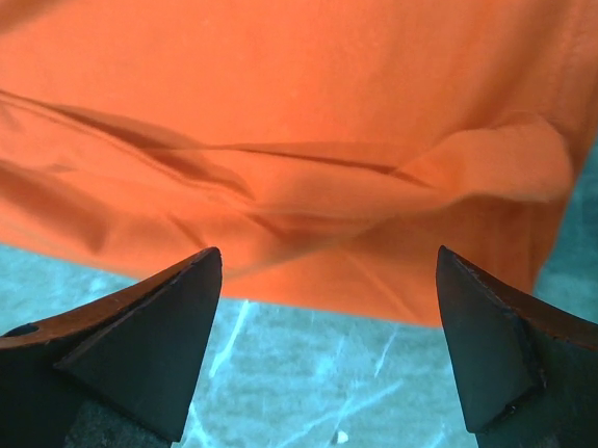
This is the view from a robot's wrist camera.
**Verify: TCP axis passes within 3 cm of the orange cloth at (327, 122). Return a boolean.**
true

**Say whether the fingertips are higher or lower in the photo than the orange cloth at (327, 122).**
lower

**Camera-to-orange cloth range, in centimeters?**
17.5 cm

